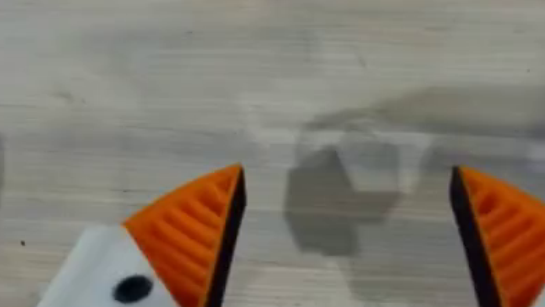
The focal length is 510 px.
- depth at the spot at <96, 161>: 0.368 m.
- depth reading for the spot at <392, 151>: 0.327 m.
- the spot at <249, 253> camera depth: 0.351 m.
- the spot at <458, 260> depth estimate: 0.323 m.
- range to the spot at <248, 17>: 0.339 m.
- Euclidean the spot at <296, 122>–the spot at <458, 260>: 0.142 m.
